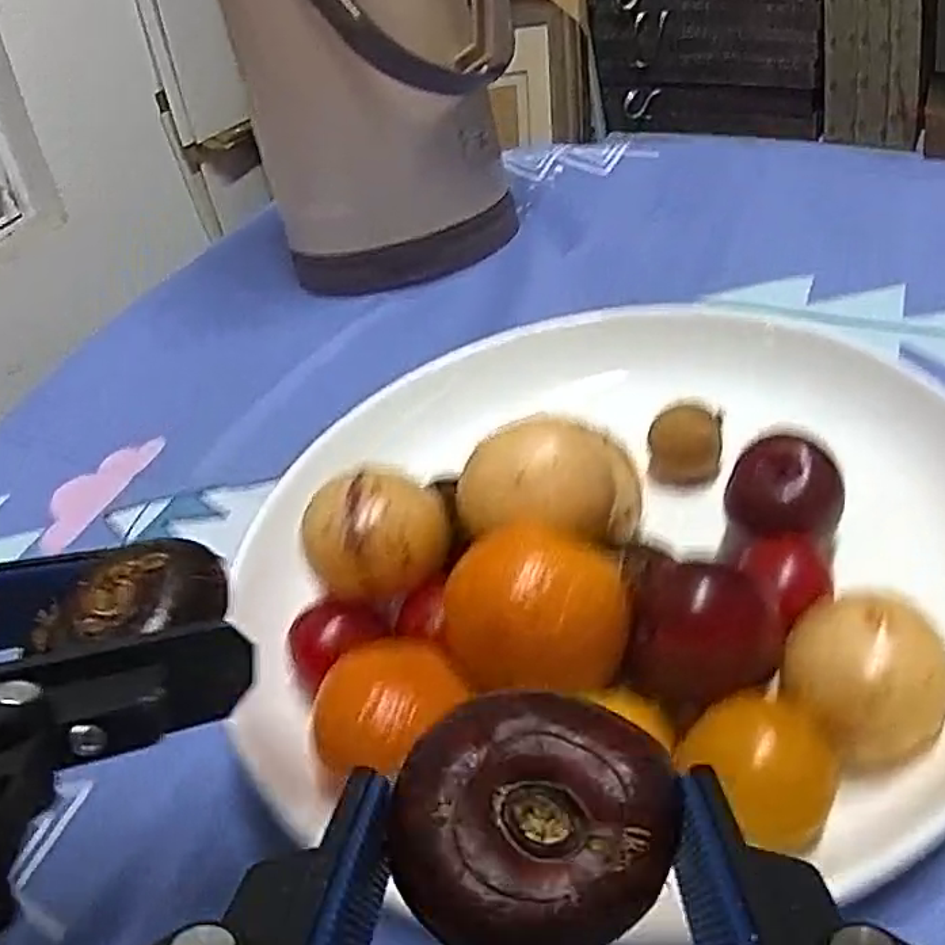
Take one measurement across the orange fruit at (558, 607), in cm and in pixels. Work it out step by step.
Physical size ≈ 4.5 cm
Opposite edges: (443, 603), (629, 610)
Size in pixels = √((629 - 443)² + (610 - 603)²) = 186 px
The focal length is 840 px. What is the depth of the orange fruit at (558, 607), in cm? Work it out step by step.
Depth = focal length · physical size / size in pixels = 840 · 4.5 / 186 = 20.3 cm
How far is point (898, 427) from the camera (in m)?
0.274
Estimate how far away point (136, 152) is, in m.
1.266
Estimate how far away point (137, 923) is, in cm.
21.4
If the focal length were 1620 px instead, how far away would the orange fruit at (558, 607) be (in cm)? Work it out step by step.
Depth = focal length · physical size / size in pixels = 1620 · 4.5 / 186 = 39.2 cm
